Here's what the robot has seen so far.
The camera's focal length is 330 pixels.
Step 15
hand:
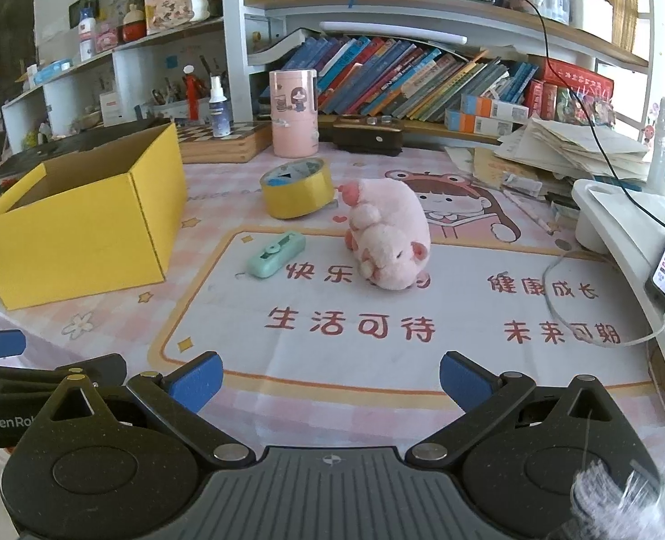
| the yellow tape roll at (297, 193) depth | 0.38m |
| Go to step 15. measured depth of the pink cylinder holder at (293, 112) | 0.53m |
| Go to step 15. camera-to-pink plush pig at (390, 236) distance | 0.27m |
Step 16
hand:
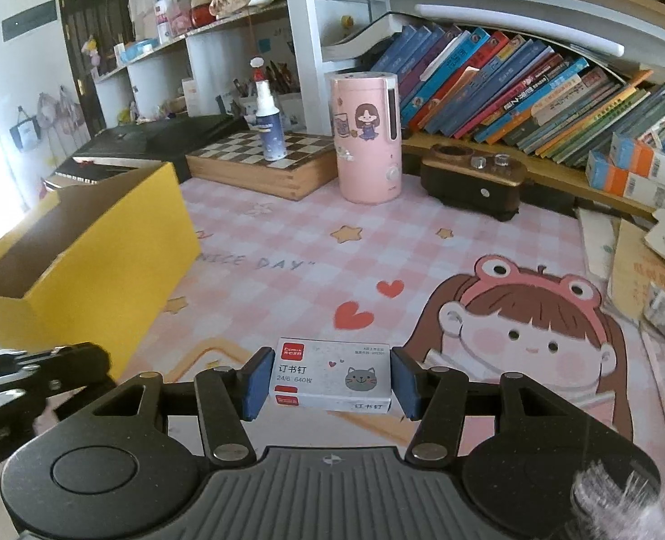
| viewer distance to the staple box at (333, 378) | 0.13m |
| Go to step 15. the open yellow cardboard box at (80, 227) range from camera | 0.25m |
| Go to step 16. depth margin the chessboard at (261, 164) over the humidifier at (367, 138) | 0.09m |
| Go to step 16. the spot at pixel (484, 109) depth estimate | 0.44m |
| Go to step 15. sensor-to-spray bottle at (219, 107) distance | 0.54m |
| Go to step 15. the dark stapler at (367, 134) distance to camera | 0.58m |
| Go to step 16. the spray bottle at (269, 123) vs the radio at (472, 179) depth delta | 0.06m |
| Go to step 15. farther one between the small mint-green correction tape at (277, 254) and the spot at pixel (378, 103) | the spot at pixel (378, 103) |
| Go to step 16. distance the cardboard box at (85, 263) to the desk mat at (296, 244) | 0.22m |
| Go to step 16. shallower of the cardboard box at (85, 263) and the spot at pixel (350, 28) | the cardboard box at (85, 263) |
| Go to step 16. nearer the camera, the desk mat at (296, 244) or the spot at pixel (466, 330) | the spot at pixel (466, 330) |
